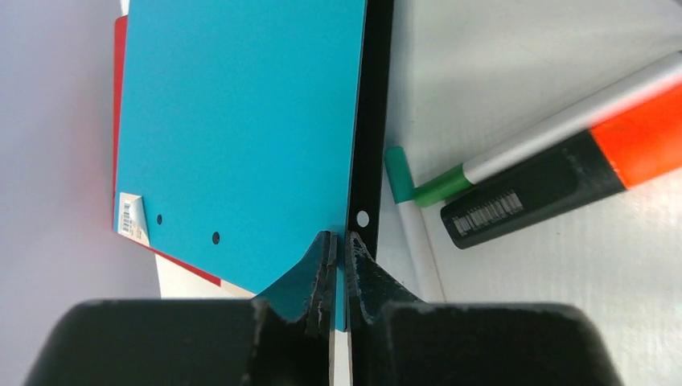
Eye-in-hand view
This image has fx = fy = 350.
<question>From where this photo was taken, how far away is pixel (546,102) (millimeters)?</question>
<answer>About 153 millimeters.</answer>
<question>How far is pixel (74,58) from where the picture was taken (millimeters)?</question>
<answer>About 365 millimeters.</answer>
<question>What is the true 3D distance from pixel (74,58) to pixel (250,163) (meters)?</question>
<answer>About 0.330 meters.</answer>
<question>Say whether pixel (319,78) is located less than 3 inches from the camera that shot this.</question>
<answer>No.</answer>
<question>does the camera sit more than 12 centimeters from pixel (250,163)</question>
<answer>Yes.</answer>
